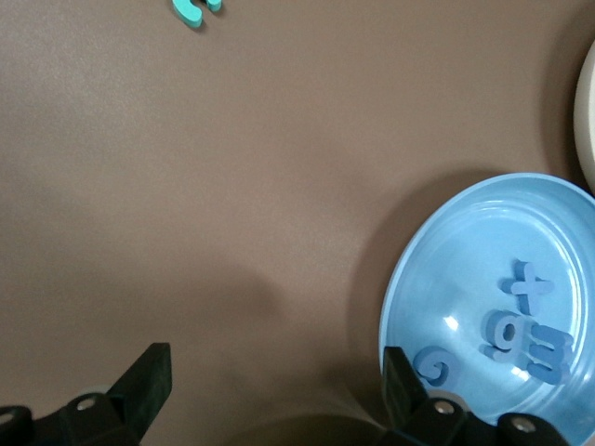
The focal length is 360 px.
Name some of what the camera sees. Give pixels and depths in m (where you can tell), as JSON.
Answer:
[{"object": "teal letter", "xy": [191, 8]}, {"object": "blue plate", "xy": [465, 251], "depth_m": 0.238}]

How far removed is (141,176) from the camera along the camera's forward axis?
191 millimetres

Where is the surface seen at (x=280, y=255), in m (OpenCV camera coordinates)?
(-0.012, 0.017, 0.211)

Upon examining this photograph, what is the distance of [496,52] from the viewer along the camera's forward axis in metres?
0.241

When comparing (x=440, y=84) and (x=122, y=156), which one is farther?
(x=440, y=84)

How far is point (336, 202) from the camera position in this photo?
8.58 inches

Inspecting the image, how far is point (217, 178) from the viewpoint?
20.0 cm

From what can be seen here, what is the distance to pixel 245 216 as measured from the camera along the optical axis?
8.07 inches

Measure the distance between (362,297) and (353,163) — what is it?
84 millimetres

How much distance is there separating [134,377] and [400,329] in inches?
6.22

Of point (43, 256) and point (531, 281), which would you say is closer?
point (43, 256)

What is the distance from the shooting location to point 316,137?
0.699ft

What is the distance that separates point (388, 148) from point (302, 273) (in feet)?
0.309

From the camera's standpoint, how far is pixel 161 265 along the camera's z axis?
0.640 feet

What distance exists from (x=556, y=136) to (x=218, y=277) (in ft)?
0.839

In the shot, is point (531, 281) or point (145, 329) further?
point (531, 281)

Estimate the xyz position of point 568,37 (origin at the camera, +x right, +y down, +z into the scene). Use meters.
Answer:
(0.191, -0.135, 0.256)

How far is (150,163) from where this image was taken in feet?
0.627
